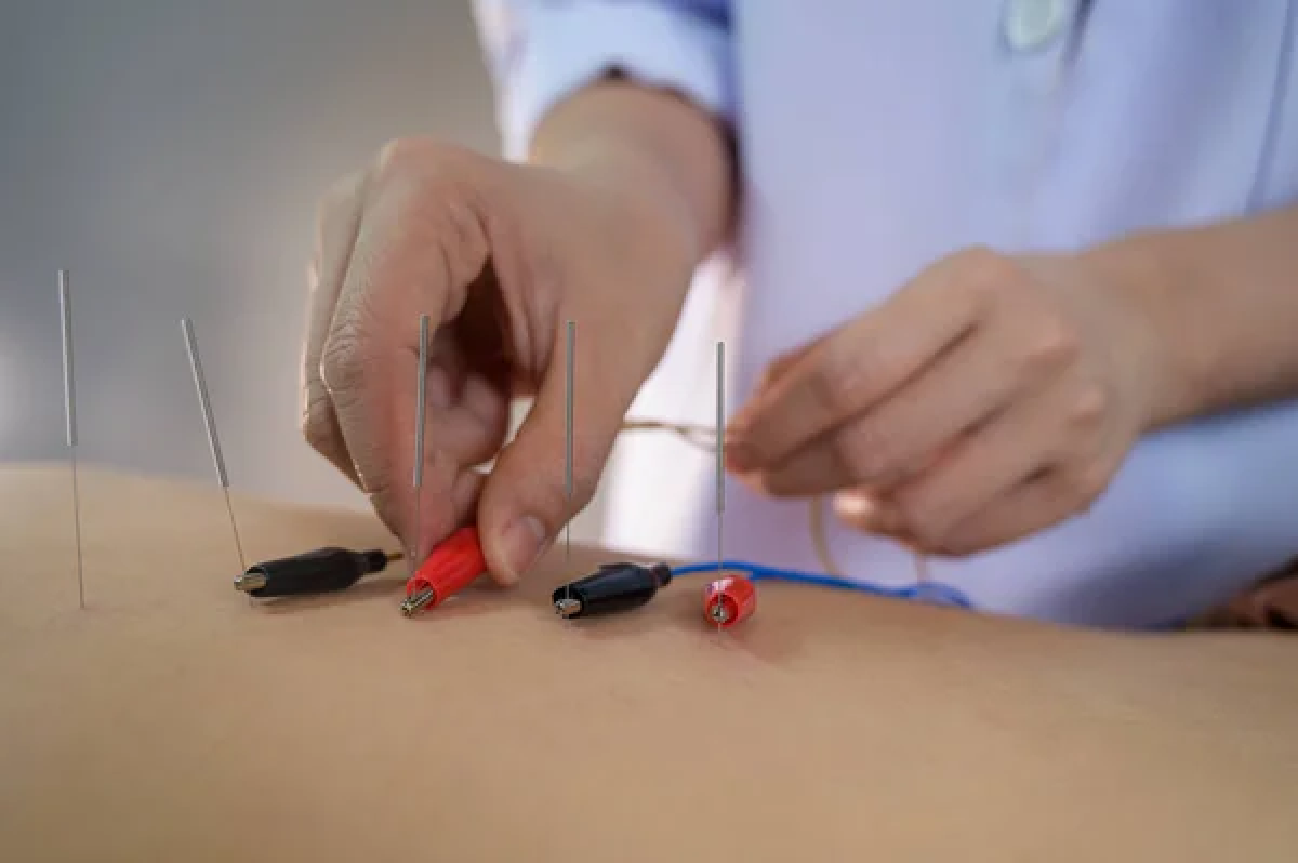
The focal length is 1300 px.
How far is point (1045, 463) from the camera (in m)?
0.352
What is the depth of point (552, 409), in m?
0.300
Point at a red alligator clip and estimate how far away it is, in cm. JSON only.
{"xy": [444, 572], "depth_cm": 26.7}
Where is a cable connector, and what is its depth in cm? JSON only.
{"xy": [310, 572], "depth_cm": 26.2}
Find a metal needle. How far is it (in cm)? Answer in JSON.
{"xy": [72, 427], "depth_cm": 26.8}
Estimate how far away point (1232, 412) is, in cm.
38.7
